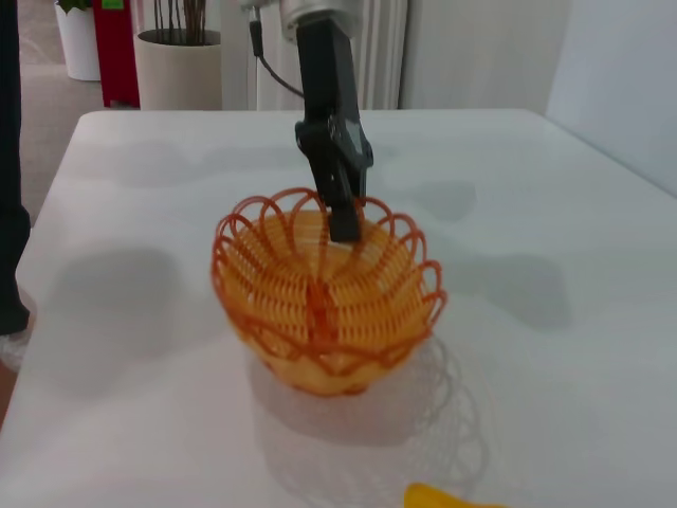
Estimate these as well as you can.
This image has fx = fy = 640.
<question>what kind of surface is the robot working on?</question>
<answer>it's working on a smooth white tabletop.</answer>
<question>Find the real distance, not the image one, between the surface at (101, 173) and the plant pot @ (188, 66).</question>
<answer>Best guess: 1741 millimetres.</answer>
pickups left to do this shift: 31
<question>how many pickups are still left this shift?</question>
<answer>31 pickups</answer>
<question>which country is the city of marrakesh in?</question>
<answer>morocco</answer>
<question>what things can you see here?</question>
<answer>there's an orange woven basket, a robot arm with a black gripper, part of something yellow at the bottom edge, and some potted plants in the background.</answer>
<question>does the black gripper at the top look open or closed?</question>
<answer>it looks closed, with its tip at the far rim of the woven item.</answer>
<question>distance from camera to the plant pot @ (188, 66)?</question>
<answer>Somewhere near 2237 millimetres.</answer>
